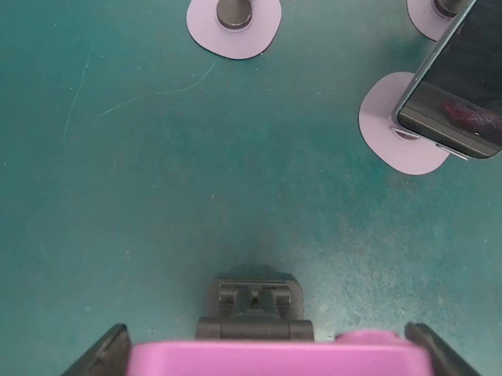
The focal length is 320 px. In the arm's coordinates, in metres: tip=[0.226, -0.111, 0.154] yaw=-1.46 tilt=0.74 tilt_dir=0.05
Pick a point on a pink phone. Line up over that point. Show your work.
Pink phone: pixel (279, 364)
Where the gripper would land: (267, 345)
Offset right in the image ≈ 0.001 m
Offset up in the image ≈ 0.004 m
Image right, in the arm's axes = (cos(yaw), sin(yaw)) = (cos(-1.46), sin(-1.46)) = (0.111, -0.994)
Image up, in the arm's axes = (-sin(yaw), cos(yaw)) = (0.994, 0.111)
Move = offset right × image right + offset up × image up = 0.001 × (0.111, -0.994) + 0.004 × (0.994, 0.111) = (0.004, -0.001) m
New position = tip + move = (0.226, -0.111) + (0.004, -0.001) = (0.230, -0.112) m
Length of the move = √(0.004² + (-0.001)²) = 0.004 m
Lined up before moving (within 0.02 m)? 0.004 < 0.02, so yes
